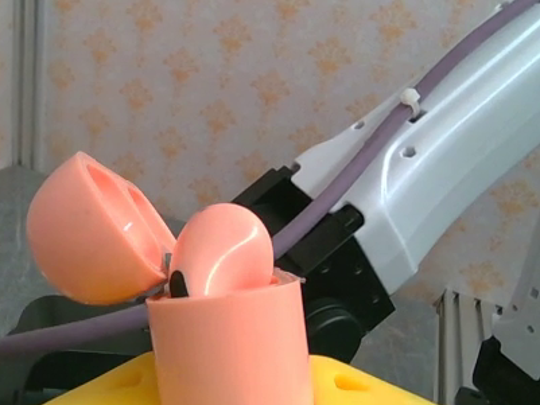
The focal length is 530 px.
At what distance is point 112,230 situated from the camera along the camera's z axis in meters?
0.071

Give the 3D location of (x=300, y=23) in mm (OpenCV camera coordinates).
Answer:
(41, -242, 714)

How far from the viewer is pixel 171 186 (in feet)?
2.813

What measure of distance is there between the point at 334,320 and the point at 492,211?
59.0 centimetres

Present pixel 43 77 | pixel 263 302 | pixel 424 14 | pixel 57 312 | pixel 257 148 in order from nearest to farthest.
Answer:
pixel 263 302
pixel 57 312
pixel 424 14
pixel 257 148
pixel 43 77

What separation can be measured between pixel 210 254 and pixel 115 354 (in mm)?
141

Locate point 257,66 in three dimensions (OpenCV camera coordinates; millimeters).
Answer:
(-18, -194, 751)

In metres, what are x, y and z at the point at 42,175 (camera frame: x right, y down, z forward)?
(-0.376, -0.044, 0.851)

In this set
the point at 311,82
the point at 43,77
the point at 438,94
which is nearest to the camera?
the point at 438,94

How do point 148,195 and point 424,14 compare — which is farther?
point 148,195

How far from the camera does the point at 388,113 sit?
239 mm

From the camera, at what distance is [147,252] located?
0.074 metres

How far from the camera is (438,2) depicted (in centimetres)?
66.2

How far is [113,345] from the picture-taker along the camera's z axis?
195 mm

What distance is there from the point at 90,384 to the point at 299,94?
2.293ft

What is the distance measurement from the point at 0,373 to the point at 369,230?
161mm

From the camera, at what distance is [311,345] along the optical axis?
7.90 inches

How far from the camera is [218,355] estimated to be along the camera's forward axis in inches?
2.44

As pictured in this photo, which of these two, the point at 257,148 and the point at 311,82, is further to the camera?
the point at 257,148

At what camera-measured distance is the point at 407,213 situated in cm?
22.3

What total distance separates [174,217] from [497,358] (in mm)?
560

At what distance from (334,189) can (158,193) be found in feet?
2.260

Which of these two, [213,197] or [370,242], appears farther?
[213,197]
